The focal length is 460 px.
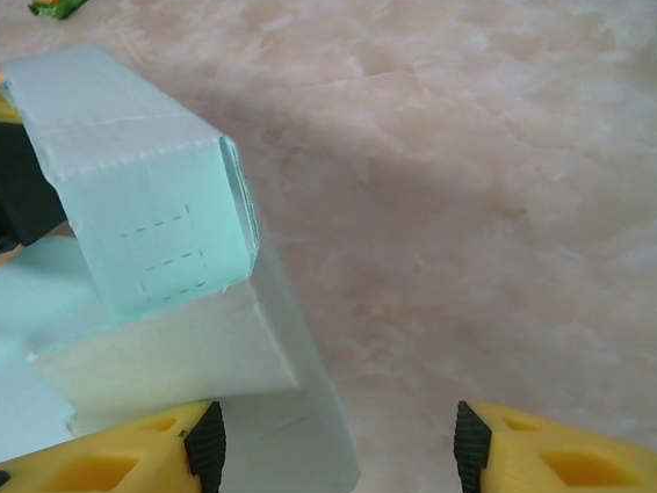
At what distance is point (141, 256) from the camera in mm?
101

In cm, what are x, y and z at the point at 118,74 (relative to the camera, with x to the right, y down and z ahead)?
(-7.0, -5.8, 15.4)

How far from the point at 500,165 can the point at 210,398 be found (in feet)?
0.676

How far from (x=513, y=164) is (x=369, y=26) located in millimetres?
163

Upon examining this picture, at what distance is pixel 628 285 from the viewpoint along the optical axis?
19.7 cm

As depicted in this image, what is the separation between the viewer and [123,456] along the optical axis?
0.231 ft

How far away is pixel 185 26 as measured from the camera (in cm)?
38.7

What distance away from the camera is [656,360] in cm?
17.9

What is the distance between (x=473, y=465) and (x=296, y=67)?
0.300m

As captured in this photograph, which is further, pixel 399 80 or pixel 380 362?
pixel 399 80

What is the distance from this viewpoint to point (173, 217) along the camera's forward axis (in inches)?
4.02

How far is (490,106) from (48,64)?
22.4 cm

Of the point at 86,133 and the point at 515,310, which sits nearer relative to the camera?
the point at 86,133

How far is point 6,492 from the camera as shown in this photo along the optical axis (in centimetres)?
6.0

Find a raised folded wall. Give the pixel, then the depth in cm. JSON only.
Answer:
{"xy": [141, 219], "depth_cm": 10.0}

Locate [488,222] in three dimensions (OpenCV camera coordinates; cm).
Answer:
(8.1, -1.2, 22.9)

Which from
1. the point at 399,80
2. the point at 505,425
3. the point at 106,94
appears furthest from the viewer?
the point at 399,80

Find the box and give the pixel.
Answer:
[280, 434]

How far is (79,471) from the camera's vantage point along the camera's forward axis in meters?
0.069
